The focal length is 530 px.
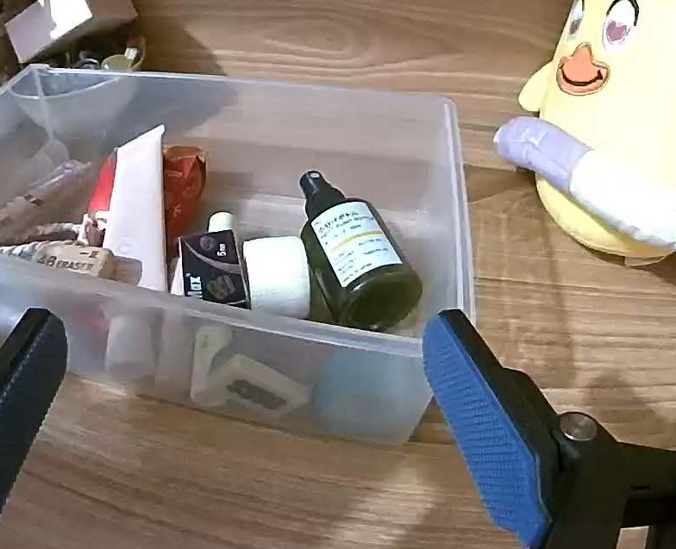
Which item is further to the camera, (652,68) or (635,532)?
(652,68)

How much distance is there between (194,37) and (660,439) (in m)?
0.40

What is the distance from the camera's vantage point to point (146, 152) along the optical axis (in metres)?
0.28

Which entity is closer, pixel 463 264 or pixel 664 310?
pixel 463 264

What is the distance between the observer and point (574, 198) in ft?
0.76

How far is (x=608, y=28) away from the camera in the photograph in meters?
0.22

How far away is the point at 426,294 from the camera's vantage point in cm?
24.4

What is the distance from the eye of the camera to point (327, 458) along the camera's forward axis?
0.676ft

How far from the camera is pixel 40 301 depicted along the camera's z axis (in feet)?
0.57

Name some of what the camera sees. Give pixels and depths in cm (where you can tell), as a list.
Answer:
- white tube (137, 203): 25.5 cm
- small black box (213, 272): 23.5 cm
- dark spray bottle (359, 255): 22.6 cm
- clear plastic bin (252, 87)

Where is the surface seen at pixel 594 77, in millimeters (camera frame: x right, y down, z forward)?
(133, -91, 233)

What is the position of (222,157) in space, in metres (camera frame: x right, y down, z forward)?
(-0.067, -0.069, 0.304)

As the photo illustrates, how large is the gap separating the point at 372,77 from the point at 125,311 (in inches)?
10.85

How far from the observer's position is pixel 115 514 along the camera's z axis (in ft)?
0.58

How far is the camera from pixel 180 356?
7.19 inches

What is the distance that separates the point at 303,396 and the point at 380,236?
81mm

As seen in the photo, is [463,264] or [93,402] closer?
[463,264]

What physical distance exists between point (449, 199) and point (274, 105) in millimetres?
114
